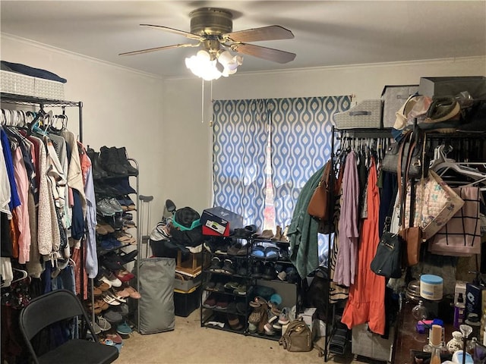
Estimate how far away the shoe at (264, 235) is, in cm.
383.6
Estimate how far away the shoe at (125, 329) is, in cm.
357.7
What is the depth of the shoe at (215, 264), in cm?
383.8
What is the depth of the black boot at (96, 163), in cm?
324.7
